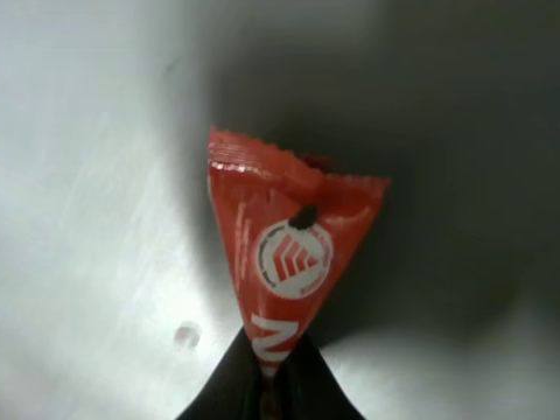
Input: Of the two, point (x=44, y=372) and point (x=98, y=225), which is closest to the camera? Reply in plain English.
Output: Closer: point (x=98, y=225)
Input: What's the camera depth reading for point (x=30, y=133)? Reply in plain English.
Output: It's roughly 8.9 centimeters from the lens.
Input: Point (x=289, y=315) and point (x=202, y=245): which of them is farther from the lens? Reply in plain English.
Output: Farther: point (x=202, y=245)
